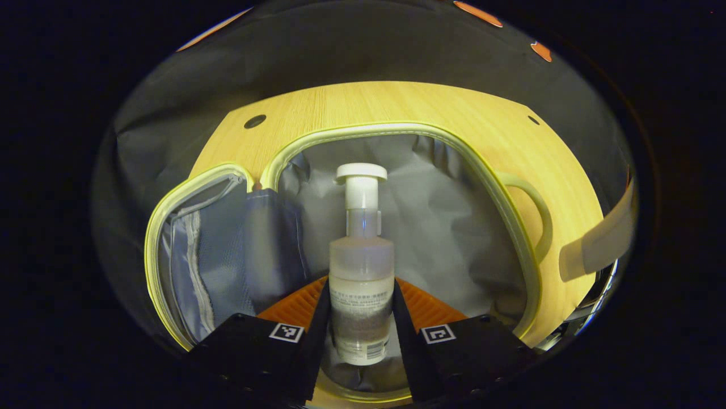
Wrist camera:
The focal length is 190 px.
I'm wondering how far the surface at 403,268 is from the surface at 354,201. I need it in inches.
About 4.5 inches.
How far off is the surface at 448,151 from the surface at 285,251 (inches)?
About 8.5 inches.
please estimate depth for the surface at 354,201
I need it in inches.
About 4.5 inches.
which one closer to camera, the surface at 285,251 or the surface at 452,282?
The surface at 285,251.
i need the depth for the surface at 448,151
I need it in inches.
About 7.6 inches.
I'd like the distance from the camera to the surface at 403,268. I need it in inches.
About 7.1 inches.
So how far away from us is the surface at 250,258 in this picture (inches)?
About 4.9 inches.
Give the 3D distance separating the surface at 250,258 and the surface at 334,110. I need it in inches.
About 14.5 inches.
